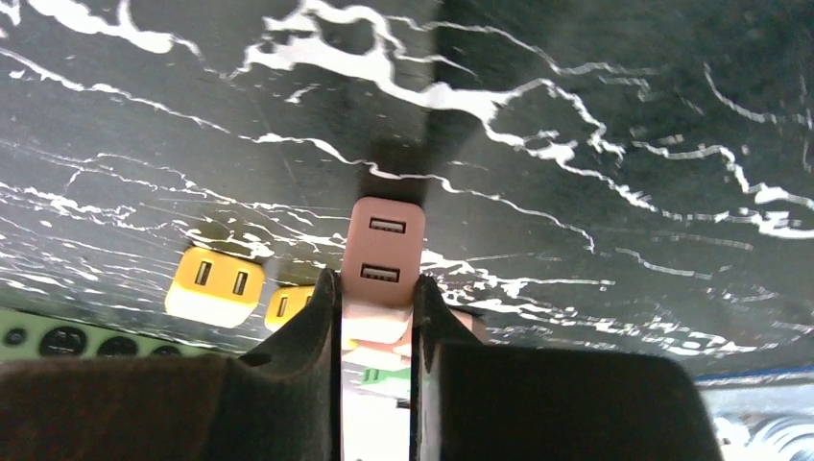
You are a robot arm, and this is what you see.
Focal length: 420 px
| the yellow plug seen at [213, 295] side-to-side offset | 3.4 inches left |
| TCP to the yellow plug seen at [213, 295] along tool axis | 1.0 inches |
